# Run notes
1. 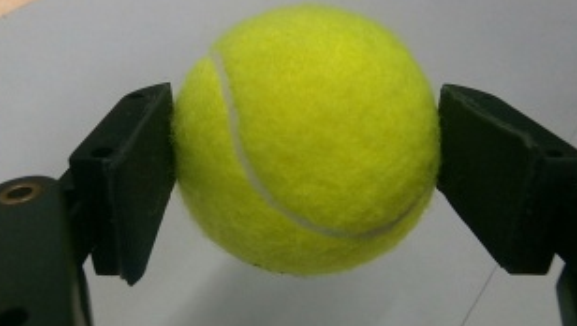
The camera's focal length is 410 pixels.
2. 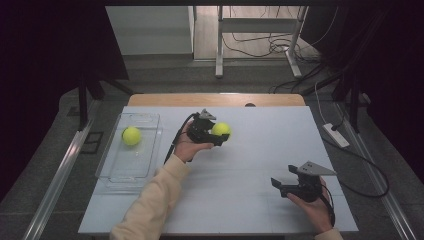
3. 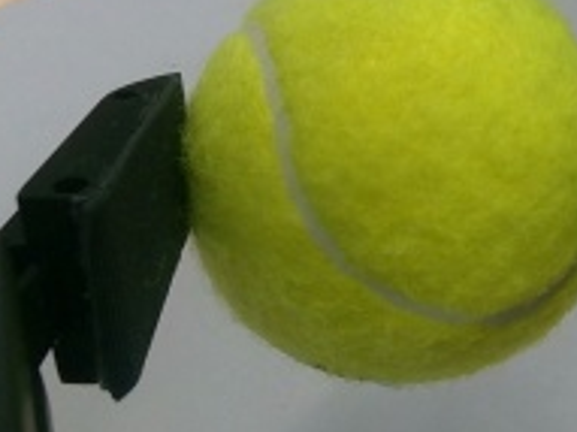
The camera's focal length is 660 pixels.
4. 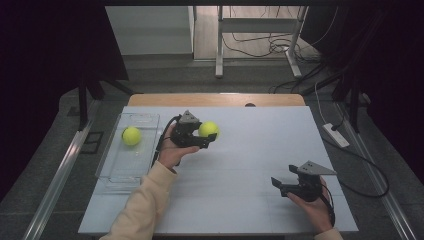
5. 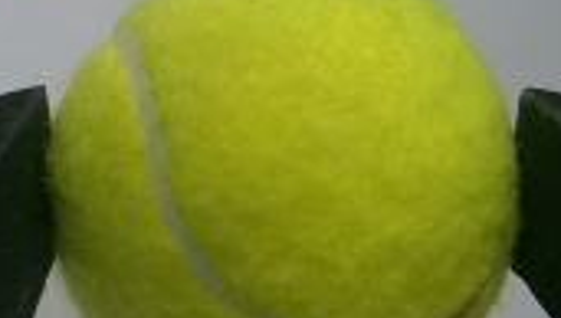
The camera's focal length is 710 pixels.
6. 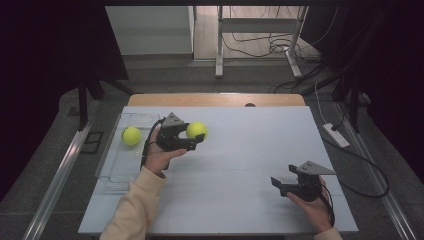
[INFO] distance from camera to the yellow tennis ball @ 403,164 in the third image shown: 3.4 inches
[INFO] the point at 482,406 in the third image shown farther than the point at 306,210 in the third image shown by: 4.5 inches
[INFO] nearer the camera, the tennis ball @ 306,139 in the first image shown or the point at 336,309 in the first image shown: The tennis ball @ 306,139 in the first image shown
